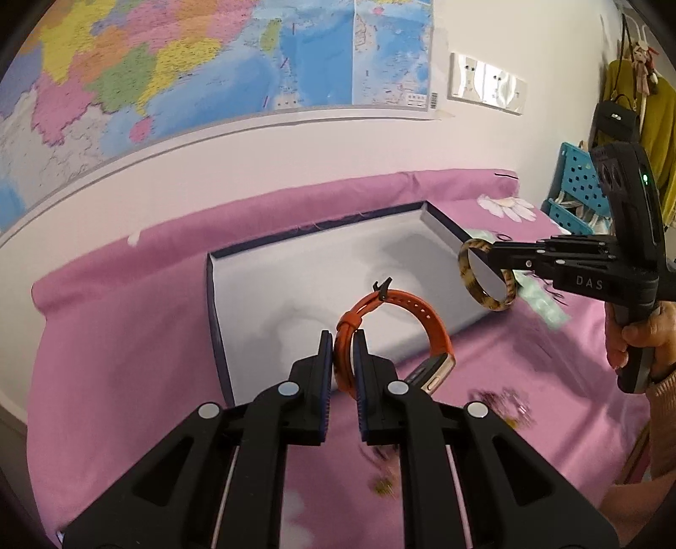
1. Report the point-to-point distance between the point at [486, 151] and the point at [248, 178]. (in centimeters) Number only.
46.9
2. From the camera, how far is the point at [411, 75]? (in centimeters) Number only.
29.3
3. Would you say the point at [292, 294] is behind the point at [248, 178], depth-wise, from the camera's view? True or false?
false
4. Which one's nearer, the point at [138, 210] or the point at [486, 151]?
point at [138, 210]
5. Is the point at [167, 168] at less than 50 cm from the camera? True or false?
true
